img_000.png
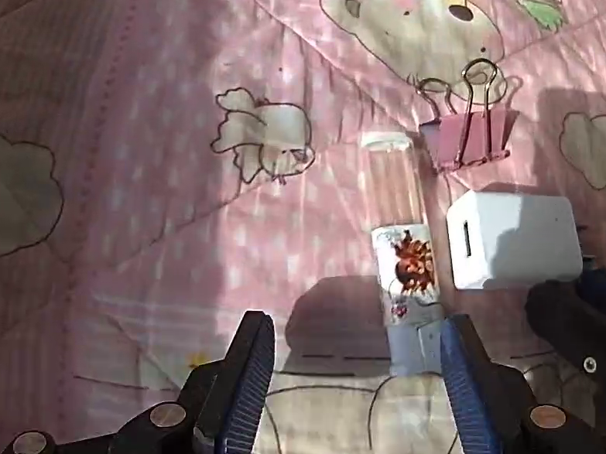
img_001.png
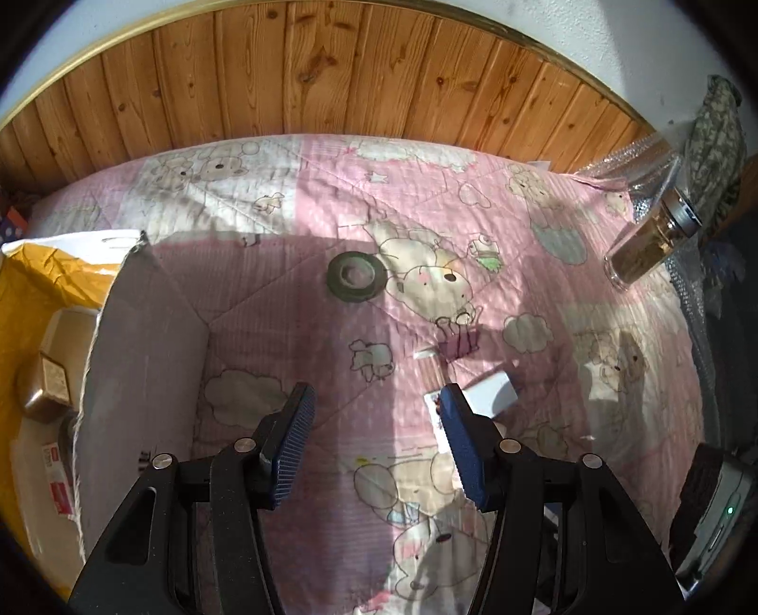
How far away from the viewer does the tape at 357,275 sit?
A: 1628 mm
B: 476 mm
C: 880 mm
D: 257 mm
D
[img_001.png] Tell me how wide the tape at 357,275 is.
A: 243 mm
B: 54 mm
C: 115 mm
B
